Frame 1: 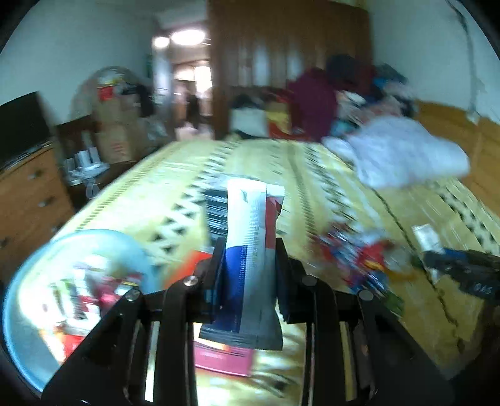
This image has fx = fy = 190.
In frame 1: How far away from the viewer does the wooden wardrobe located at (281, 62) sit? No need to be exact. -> 168 cm.
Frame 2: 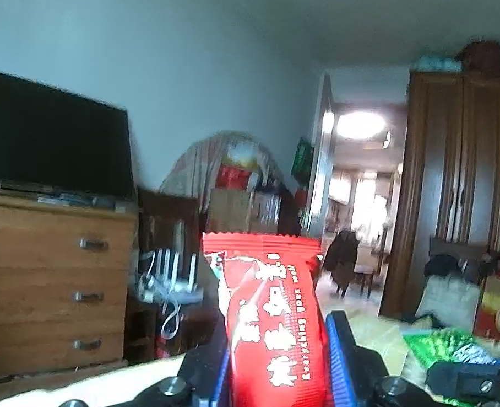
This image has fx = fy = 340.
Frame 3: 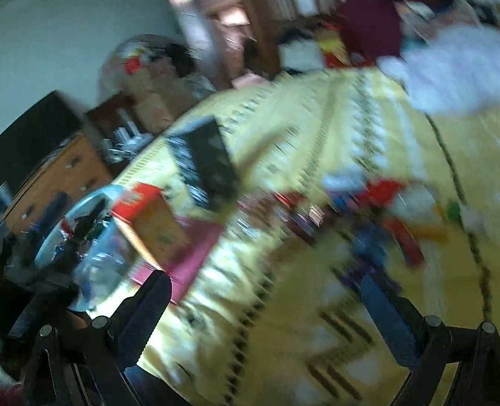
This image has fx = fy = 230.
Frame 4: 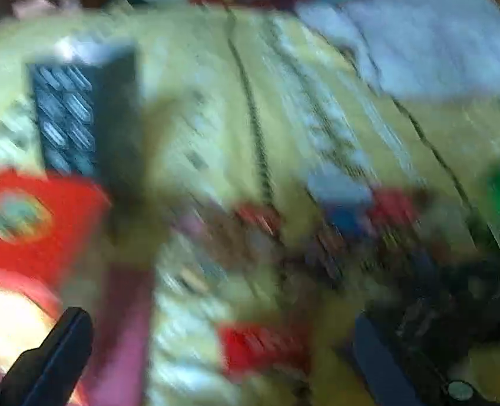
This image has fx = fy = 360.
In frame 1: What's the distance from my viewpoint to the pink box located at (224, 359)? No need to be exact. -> 21 cm.
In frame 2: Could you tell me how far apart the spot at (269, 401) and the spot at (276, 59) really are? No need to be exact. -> 282 cm.
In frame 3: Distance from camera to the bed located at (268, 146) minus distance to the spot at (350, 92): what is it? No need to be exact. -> -16 cm.
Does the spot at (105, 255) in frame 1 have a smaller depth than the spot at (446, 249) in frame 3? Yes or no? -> No.
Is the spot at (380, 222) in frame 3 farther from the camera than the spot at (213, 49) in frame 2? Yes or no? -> No.
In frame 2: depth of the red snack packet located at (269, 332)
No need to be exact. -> 9 cm.
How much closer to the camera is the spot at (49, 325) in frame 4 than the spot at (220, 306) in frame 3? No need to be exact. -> 17 cm.
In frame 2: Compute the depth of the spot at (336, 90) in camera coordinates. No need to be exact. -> 316 cm.
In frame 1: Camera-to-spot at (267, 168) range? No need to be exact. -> 89 cm.
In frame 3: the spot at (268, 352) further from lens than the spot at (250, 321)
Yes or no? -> No.
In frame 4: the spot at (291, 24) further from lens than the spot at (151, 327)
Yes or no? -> Yes.
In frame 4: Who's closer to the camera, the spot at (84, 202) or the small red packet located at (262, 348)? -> The spot at (84, 202).
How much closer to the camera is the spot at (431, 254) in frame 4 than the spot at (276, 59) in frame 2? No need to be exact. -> 222 cm.
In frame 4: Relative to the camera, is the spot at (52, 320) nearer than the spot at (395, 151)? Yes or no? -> Yes.
